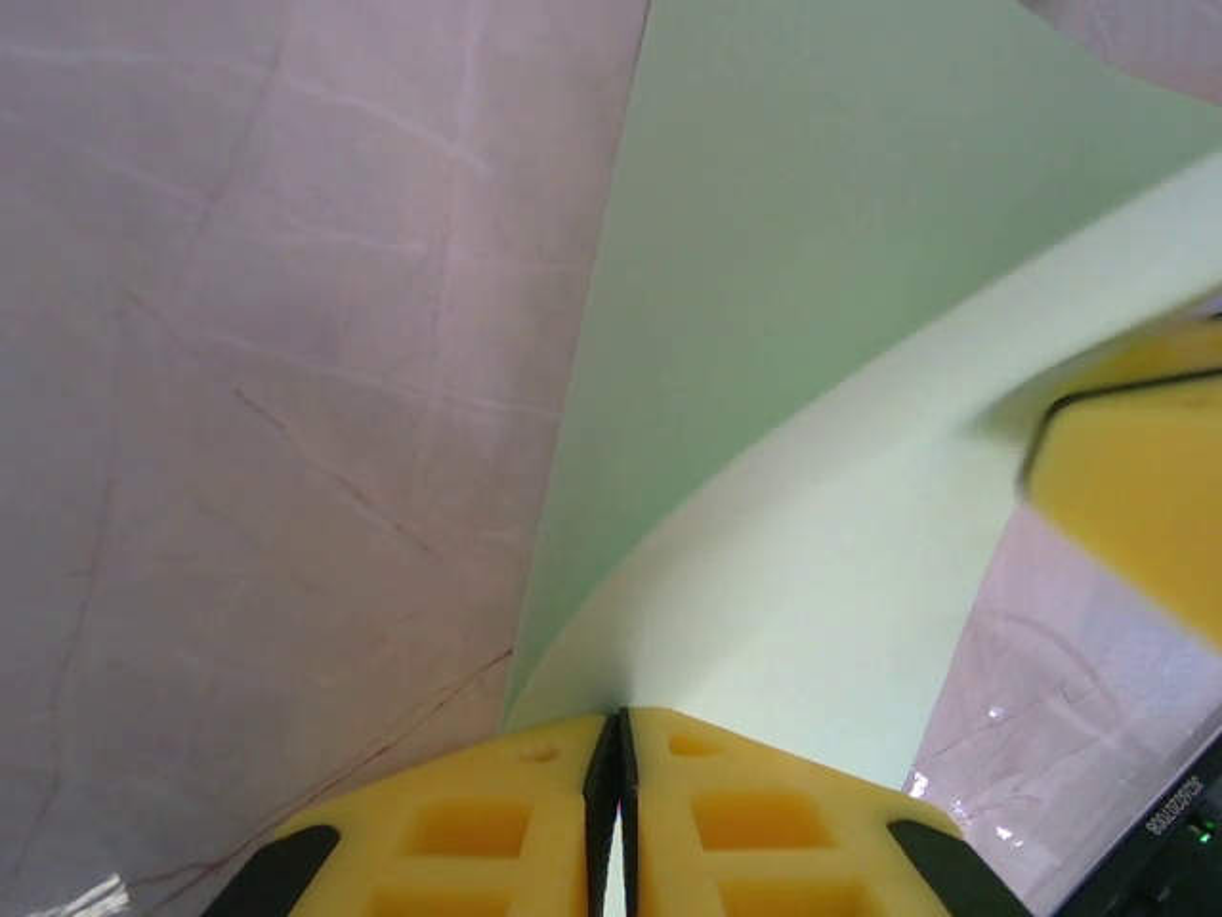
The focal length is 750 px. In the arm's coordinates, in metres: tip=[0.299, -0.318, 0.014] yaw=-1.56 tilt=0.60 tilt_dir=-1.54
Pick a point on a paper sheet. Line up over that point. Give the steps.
Paper sheet: at (846, 172)
Going straight down, the gripper lands at: (606, 744)
Offset right in the image ≈ 0.029 m
Offset up in the image ≈ 0.066 m
Image right, in the arm's axes = (cos(yaw), sin(yaw)) = (cos(-1.56), sin(-1.56)) = (0.011, -1.000)
Image up, in the arm's axes = (-sin(yaw), cos(yaw)) = (1.000, 0.011)
Move = offset right × image right + offset up × image up = 0.029 × (0.011, -1.000) + 0.066 × (1.000, 0.011) = (0.066, -0.028) m
Goal = tip + move = (0.299, -0.318) + (0.066, -0.028) = (0.365, -0.346) m
Length of the move = √(0.066² + (-0.028)²) = 0.072 m
Lined up before the move (within 0.02 m)? 0.072 ≥ 0.02, so no
